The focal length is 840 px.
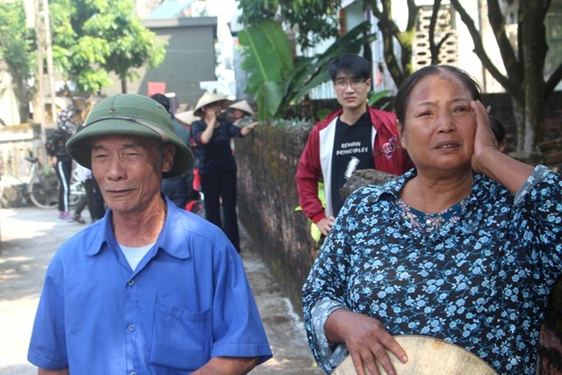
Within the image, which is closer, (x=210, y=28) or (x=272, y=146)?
(x=272, y=146)

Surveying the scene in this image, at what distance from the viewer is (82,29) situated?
106 ft

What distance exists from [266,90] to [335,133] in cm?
704

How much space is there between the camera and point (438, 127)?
99.5 inches

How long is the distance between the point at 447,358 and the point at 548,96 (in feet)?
21.2

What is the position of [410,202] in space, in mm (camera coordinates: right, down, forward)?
(401, 46, 2598)

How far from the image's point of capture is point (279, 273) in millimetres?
9008

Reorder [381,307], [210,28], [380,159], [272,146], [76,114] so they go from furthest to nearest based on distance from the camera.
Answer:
[210,28]
[76,114]
[272,146]
[380,159]
[381,307]

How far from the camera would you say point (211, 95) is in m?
10.3

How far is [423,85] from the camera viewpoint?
2.61 meters

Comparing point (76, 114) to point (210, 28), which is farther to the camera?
point (210, 28)

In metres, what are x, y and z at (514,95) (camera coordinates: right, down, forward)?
(2.37, -0.94, 8.52)

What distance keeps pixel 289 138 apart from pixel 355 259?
520 cm

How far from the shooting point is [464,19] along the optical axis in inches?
340

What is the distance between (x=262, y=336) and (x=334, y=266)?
333mm

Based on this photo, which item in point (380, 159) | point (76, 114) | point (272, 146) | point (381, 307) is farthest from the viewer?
point (76, 114)

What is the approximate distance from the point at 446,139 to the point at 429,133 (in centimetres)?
5

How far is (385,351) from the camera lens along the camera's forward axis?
2311 mm

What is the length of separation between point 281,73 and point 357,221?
10771 mm

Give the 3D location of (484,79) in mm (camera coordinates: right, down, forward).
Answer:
(3366, -1789, 13891)

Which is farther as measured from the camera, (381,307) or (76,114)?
(76,114)

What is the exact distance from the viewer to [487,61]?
8688mm

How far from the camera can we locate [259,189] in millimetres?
10836
